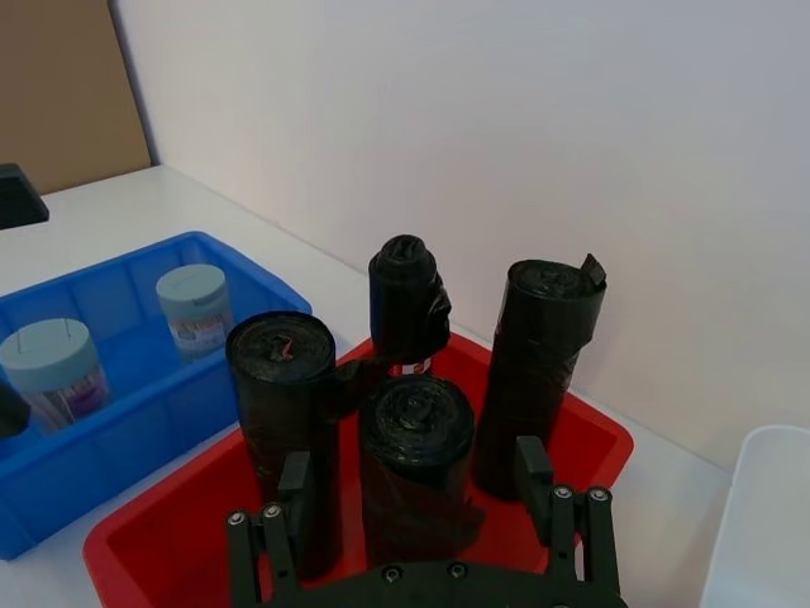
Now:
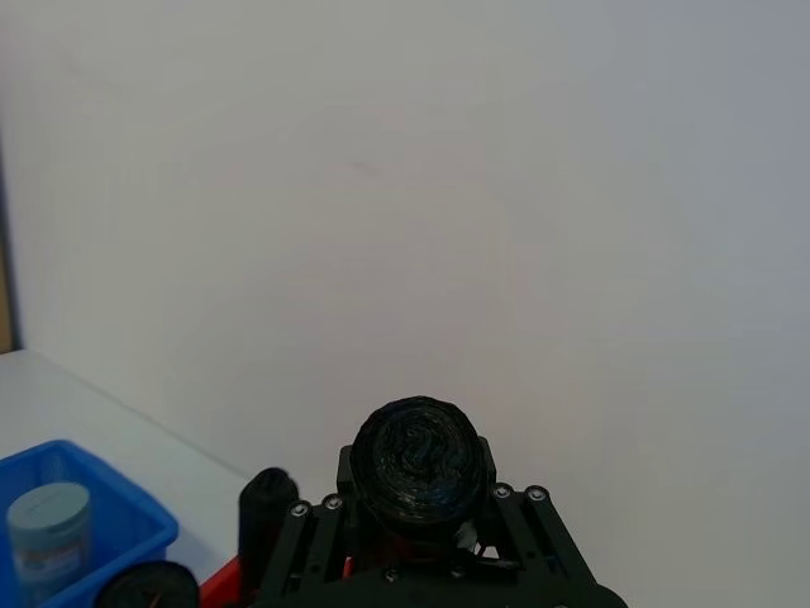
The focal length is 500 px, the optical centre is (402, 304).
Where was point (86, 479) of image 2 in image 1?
[222, 265]
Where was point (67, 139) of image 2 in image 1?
out of view
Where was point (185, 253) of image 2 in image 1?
[293, 24]
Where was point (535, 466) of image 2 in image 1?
[729, 249]
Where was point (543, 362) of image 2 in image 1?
[769, 100]
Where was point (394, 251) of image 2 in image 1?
out of view
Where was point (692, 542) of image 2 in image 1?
out of view
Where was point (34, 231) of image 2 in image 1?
[145, 30]
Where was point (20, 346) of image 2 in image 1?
[157, 162]
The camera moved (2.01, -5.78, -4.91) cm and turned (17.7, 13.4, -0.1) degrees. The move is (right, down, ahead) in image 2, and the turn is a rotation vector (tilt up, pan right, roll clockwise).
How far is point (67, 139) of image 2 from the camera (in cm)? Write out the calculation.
Same point in image 1: out of view, so can't triangulate
Depth by eye: about 57.7 cm
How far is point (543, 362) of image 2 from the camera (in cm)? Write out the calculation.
Same point in image 1: (769, 100)
Lens distortion: small
Corrected for the turn = (769, 100) rotated by (-17.7, -13.4, 0.1) degrees = (596, 279)
Shift in y = 279 - 362 = -83 px
Pixels from centre = 279 - 304 = -25 px
Depth = (focal length * move down - pixels from centre * move ahead) / shift = (500 * (-5.78) - (-25) * (-4.91)) / (-83) = (-2890 - 122.75) / (-83) = -3012.75 / (-83) = 36.3 cm
